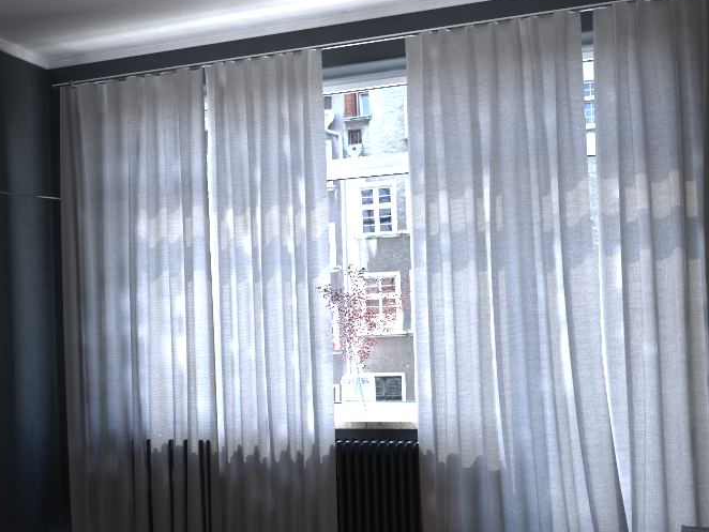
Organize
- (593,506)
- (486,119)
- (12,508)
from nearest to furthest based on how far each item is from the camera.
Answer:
(593,506), (486,119), (12,508)

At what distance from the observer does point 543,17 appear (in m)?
4.65

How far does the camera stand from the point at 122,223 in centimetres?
529

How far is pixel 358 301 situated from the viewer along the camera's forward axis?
5242 mm

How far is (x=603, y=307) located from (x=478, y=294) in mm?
575

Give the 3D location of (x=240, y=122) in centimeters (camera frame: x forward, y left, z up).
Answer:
(508, 61, 77)

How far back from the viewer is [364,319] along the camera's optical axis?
4937 millimetres

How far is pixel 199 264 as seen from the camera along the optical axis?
203 inches

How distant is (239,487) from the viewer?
196 inches

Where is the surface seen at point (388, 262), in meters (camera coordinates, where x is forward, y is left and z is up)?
(5.20, -0.18, 0.02)

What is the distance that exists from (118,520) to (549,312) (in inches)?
103

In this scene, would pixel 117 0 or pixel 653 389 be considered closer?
pixel 653 389

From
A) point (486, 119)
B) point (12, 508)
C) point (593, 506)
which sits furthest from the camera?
point (12, 508)

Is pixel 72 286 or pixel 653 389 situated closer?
pixel 653 389

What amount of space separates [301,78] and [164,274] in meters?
1.30

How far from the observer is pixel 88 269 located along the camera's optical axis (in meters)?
5.36

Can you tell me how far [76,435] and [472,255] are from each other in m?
2.46

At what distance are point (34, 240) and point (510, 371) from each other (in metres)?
2.82

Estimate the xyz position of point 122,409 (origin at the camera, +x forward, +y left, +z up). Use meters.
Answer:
(5.19, 1.29, -0.80)

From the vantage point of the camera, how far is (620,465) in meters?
4.43

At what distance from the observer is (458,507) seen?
4.63 meters

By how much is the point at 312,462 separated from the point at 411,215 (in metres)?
1.37
